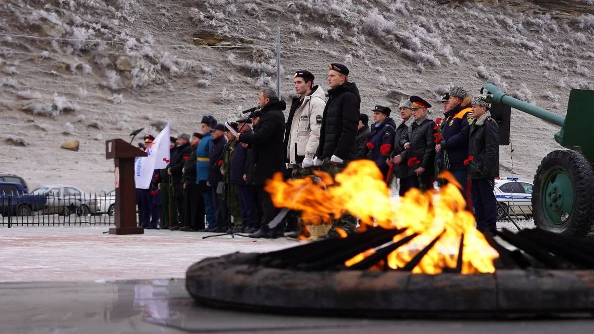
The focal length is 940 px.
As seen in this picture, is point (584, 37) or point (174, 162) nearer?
point (174, 162)

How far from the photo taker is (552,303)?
4.26 m

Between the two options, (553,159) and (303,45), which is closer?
(553,159)

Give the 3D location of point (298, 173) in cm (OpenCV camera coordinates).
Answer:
(1, 8, 1125)

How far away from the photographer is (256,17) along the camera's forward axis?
197 ft

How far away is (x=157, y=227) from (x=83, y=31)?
3474 cm

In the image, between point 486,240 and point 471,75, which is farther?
point 471,75

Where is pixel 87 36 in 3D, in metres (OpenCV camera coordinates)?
(-11.56, -7.23, 51.88)

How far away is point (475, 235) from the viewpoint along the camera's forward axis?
18.0 ft

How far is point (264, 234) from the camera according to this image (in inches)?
492

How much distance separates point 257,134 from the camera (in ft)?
40.5

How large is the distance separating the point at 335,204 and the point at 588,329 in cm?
387

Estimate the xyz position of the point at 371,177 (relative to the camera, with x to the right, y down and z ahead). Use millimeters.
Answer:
(599, 85, 7551)

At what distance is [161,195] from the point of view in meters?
18.9

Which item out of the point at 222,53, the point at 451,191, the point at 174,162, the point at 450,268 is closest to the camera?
the point at 450,268

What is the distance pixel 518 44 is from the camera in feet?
214

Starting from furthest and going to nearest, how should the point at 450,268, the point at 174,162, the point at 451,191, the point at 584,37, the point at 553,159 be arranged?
the point at 584,37 → the point at 174,162 → the point at 553,159 → the point at 451,191 → the point at 450,268

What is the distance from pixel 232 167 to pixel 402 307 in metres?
10.5

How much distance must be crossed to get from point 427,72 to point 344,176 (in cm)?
5131

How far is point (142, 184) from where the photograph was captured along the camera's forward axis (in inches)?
742

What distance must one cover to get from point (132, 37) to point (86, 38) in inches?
128

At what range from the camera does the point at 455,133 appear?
12.1m

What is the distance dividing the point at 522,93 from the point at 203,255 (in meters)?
50.7
